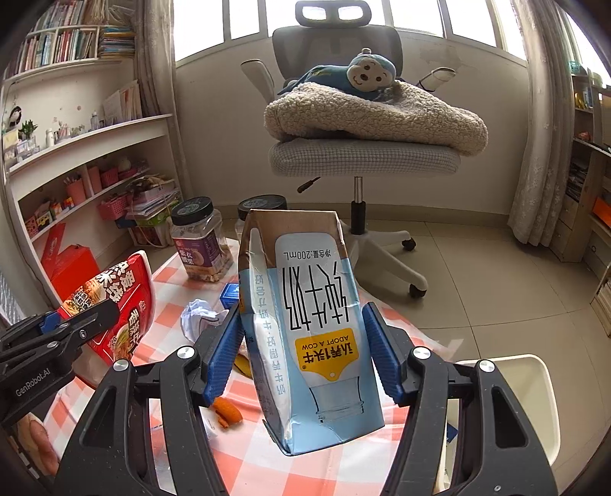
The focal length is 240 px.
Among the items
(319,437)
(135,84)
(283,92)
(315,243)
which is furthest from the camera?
(135,84)

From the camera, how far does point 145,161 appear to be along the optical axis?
1179mm

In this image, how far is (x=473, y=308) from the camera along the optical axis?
2.140 ft

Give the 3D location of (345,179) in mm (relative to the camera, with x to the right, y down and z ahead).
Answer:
(214, -374, 1206)

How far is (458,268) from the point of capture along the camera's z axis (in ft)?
2.76

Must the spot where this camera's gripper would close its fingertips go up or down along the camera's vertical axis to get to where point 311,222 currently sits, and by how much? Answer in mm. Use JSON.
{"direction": "up", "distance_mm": 50}

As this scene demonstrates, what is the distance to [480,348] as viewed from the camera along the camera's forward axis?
0.52 metres

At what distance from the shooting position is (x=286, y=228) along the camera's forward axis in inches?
4.45

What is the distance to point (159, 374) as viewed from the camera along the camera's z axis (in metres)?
0.07

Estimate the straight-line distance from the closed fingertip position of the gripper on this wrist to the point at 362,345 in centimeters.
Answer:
4.0

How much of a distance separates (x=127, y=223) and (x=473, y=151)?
1644mm

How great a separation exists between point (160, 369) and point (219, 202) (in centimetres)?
146.0

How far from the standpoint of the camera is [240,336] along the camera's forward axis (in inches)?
4.04

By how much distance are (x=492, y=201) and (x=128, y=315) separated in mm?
1575

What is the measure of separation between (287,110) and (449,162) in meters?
0.38

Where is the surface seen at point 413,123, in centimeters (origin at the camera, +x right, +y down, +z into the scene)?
(22.1, -25.7, 39.7)

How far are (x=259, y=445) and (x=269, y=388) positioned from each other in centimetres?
21.9

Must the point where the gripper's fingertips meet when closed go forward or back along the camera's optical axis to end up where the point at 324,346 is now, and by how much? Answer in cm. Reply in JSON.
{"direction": "back", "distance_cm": 3.4}

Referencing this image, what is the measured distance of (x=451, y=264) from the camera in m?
0.87

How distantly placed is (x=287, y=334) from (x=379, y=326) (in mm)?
40

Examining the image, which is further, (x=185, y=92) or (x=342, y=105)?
(x=185, y=92)

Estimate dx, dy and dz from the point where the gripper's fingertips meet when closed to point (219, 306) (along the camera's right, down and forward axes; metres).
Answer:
(-0.163, 0.072, 0.286)

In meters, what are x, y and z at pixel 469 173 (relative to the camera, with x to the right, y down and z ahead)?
(0.903, -0.419, 1.018)

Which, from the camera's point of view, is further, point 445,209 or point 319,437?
point 445,209

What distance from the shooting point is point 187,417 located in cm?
4.6

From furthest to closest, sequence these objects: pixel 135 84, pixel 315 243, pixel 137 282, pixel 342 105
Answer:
pixel 135 84 → pixel 342 105 → pixel 137 282 → pixel 315 243
